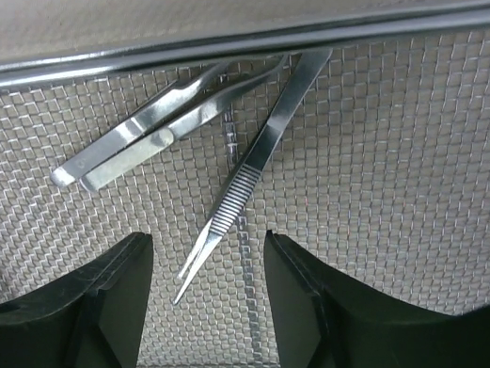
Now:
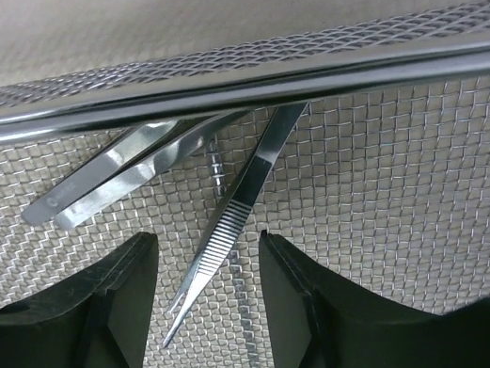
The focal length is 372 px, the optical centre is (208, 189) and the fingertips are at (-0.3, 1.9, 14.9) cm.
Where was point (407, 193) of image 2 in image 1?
[401, 166]
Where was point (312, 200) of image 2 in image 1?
[316, 169]
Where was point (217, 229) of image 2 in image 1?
[228, 194]
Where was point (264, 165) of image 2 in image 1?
[275, 133]
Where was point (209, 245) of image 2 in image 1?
[219, 209]
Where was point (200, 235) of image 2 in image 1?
[212, 201]
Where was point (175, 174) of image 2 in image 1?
[193, 141]
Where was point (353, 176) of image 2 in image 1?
[353, 148]
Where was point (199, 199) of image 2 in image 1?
[214, 166]
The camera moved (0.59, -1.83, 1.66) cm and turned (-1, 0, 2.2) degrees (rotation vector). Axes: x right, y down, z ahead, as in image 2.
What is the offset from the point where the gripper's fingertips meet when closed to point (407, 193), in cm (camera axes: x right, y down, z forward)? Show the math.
In image 1: (401, 166)
Lens distortion: small
Corrected for the turn = (401, 166) rotated by (1, 0, -2.2) degrees = (400, 152)
Disparity in y = 152 - 193 = -41 px
Pixels from centre = 152 - 189 = -37 px
Depth = (focal length * move down - pixels from centre * move ahead) / disparity = (372 * (-1.83) - (-37) * 1.66) / (-41) = (-680.76 - (-61.42)) / (-41) = -619.34 / (-41) = 15.1 cm
Right of the camera = (x - centre x) * depth / focal length = (407 - 208) * 15.1 / 372 = 8.1 cm
Down from the camera = (y - centre y) * depth / focal length = (193 - 189) * 15.1 / 372 = 0.2 cm
From the fingertips = (right, down, depth) - fingertips = (8.1, 0.2, 15.1) - (-0.3, 1.9, 14.9) = (8.4, -1.7, 0.2) cm
Is that point where the fingertips would close? no
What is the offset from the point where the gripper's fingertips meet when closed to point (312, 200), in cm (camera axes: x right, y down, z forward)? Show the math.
In image 1: (316, 169)
Lens distortion: small
Corrected for the turn = (316, 169) rotated by (1, 0, -2.2) degrees = (315, 158)
Disparity in y = 158 - 200 = -42 px
Pixels from centre = 158 - 189 = -31 px
Depth = (focal length * move down - pixels from centre * move ahead) / disparity = (372 * (-1.83) - (-31) * 1.66) / (-42) = (-680.76 - (-51.46)) / (-42) = -629.3 / (-42) = 15.0 cm
Right of the camera = (x - centre x) * depth / focal length = (312 - 208) * 15.0 / 372 = 4.2 cm
Down from the camera = (y - centre y) * depth / focal length = (200 - 189) * 15.0 / 372 = 0.4 cm
From the fingertips = (right, down, depth) - fingertips = (4.2, 0.4, 15.0) - (-0.3, 1.9, 14.9) = (4.5, -1.5, 0.1) cm
Is that point where the fingertips would close? maybe
